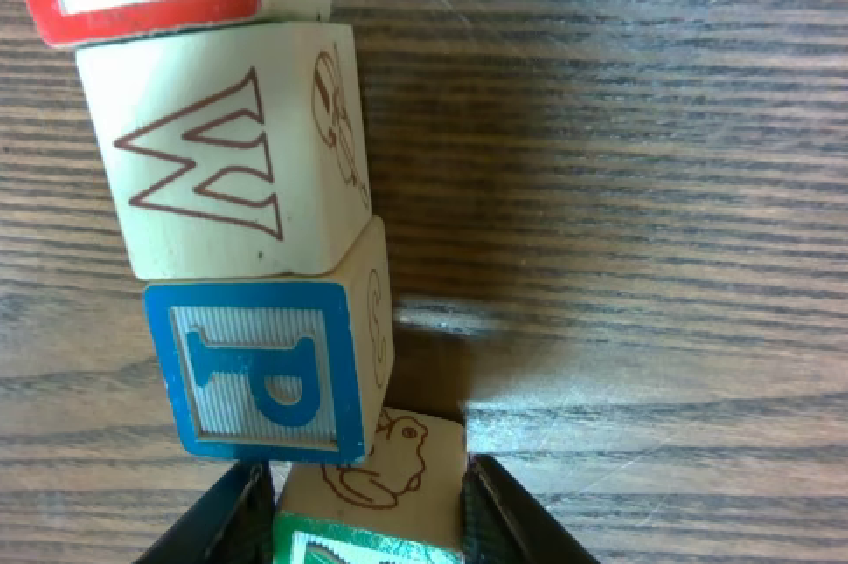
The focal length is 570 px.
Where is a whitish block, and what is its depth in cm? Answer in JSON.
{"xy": [226, 105], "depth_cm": 6.7}
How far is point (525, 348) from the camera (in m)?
0.105
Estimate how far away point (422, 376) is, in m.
0.111
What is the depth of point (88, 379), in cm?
12.8
